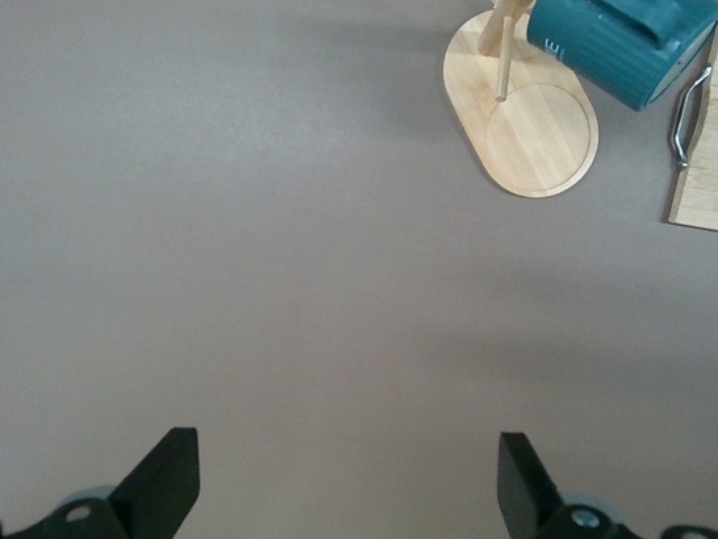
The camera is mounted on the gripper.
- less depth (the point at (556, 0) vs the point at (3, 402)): The point at (556, 0)
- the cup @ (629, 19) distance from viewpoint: 300 mm
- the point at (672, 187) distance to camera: 576 mm
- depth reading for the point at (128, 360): 662 mm
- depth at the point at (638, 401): 618 mm
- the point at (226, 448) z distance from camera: 671 mm
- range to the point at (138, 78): 606 mm
